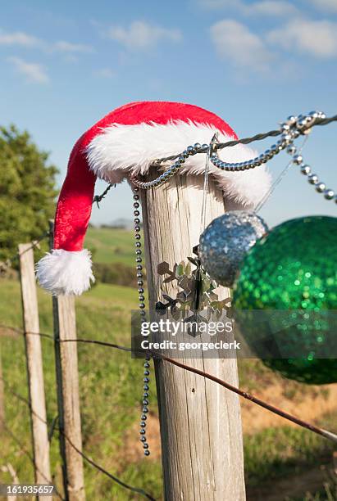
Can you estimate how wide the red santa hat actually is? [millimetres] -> 260 mm or so.
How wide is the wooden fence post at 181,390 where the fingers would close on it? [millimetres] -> I'd put it at 116 mm.
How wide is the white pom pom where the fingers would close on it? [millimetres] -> I'd say 91 mm.
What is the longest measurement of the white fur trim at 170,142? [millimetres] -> Roughly 269 mm at its longest.
